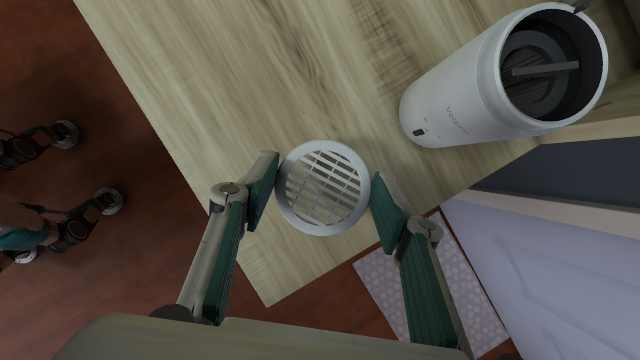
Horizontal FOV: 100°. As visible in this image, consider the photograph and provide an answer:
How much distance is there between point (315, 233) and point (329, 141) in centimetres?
6.3

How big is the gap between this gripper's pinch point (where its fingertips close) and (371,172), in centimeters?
9.2

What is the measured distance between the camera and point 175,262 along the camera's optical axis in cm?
97.9

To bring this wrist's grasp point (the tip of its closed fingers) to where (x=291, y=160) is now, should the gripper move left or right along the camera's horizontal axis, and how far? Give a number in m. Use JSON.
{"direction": "left", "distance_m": 0.022}

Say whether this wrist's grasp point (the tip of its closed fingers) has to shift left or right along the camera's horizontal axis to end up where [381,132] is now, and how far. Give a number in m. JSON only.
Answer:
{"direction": "right", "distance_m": 0.054}

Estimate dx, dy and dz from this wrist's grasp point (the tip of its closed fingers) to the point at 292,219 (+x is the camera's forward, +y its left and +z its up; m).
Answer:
(0.010, 0.022, -0.021)

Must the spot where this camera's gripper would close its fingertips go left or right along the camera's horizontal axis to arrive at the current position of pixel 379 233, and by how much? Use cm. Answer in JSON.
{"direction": "right", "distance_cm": 3.1}

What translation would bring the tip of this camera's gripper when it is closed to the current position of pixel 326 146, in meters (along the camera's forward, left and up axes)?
(0.007, -0.001, 0.028)

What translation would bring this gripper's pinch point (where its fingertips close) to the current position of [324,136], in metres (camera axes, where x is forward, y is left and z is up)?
(0.074, -0.001, 0.045)

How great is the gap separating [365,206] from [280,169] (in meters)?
0.062

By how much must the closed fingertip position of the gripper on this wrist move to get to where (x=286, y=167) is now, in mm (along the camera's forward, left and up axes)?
(7, 25, 14)

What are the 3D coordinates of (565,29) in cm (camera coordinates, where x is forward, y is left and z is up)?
(14.2, -12.8, 7.8)

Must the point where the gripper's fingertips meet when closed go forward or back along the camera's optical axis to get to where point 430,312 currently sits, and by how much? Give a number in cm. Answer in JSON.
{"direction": "back", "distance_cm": 8.4}

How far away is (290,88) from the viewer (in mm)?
242

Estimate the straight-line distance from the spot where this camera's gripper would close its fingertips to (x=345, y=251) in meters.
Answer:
0.104

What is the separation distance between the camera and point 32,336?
956mm

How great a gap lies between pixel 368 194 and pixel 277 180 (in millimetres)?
62

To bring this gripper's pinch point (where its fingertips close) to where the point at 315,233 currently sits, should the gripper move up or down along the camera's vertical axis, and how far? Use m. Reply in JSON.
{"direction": "down", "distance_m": 0.030}

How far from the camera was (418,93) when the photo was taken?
8.15 inches

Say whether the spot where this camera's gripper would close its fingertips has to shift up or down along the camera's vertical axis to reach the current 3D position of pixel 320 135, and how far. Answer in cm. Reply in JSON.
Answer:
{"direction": "up", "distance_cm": 4.6}
